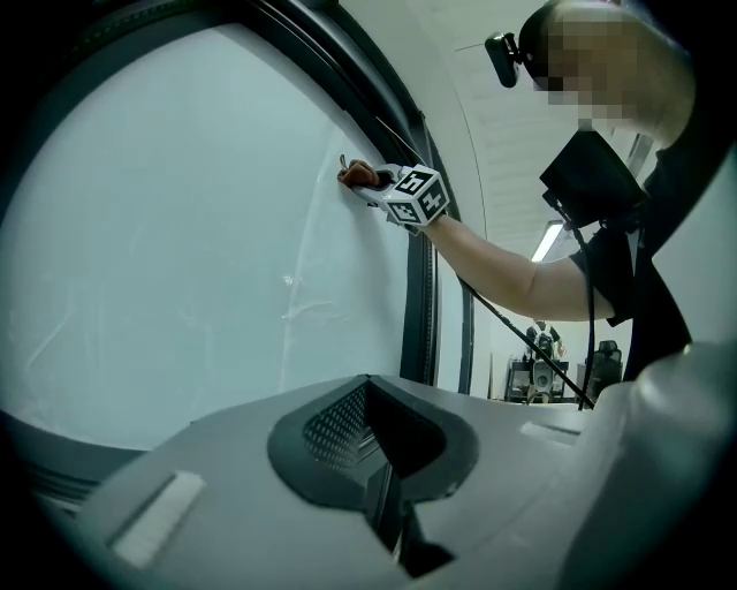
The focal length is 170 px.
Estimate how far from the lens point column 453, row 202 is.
About 67.9 inches from the camera.
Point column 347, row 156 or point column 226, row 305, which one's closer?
The nearer one is point column 226, row 305.
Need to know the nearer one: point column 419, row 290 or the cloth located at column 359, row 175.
That would be the cloth located at column 359, row 175.
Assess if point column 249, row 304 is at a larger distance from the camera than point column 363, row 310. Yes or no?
no
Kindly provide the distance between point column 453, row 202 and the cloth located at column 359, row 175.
About 74.2 inches.
